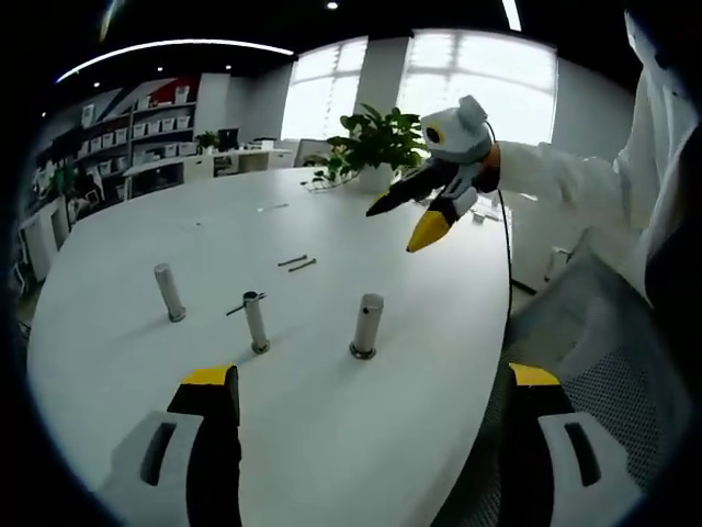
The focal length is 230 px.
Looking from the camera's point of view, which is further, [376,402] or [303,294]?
[303,294]

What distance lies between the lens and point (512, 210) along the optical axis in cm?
193.3

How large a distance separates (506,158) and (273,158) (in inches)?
129.38

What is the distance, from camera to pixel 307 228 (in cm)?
46.7

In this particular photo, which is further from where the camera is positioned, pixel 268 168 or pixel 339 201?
pixel 268 168

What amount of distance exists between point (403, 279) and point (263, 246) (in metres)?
0.242

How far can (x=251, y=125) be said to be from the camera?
4010 mm

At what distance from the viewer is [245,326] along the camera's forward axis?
0.219 metres

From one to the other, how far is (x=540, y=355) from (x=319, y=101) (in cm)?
394.7

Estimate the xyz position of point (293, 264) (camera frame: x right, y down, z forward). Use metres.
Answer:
(-0.111, -0.007, 0.342)

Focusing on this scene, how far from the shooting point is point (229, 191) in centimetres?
66.7

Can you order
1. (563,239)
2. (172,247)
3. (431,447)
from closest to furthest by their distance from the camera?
(431,447), (172,247), (563,239)

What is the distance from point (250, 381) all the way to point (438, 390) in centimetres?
17.2

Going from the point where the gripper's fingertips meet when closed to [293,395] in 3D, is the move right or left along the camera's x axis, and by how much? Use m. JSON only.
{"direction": "left", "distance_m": 0.065}

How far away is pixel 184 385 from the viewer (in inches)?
2.44

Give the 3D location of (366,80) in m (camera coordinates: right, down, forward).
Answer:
(0.005, -2.405, 2.263)

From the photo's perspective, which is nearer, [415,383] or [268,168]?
[415,383]

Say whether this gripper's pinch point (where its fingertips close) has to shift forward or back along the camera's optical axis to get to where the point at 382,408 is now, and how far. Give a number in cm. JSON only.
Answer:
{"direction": "forward", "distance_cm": 5.5}

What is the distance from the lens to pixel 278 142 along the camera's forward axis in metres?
3.681

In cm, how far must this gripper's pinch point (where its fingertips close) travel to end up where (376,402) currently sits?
8.2

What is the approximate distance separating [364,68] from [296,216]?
300.7 cm

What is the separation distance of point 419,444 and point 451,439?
29mm

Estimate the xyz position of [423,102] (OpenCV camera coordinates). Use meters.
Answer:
(0.644, -1.860, 2.066)

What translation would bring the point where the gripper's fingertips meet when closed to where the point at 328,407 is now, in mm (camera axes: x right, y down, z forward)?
(-35, 55, 48)

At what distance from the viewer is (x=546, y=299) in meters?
0.249

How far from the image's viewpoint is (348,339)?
234mm

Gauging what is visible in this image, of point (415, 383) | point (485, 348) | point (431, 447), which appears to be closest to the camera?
point (431, 447)
